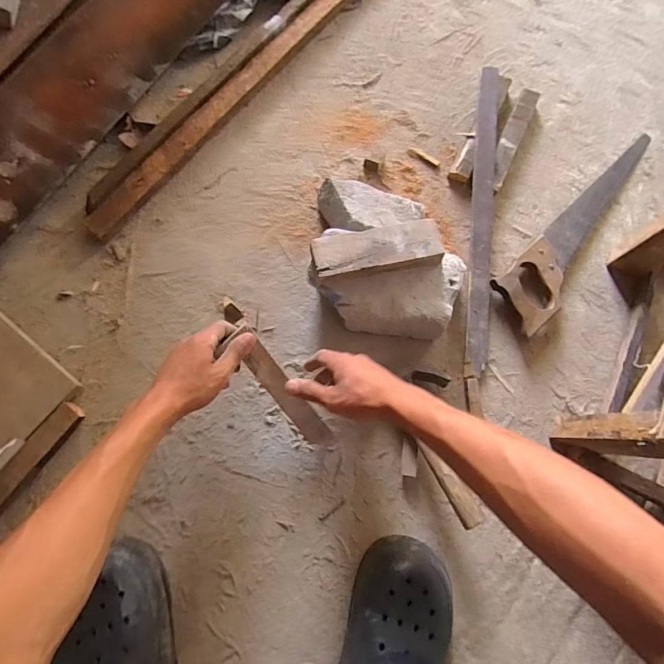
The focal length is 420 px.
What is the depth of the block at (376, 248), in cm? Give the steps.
Edge pixels: (311, 259), (441, 239)
True span ≈ 17.1 cm
Apparent span = √((441 - 311)² + (259 - 239)²) = 132 px
Distance from the camera = focal length · true span / apparent span = 420 · 17.1 / 132 = 54.4 cm
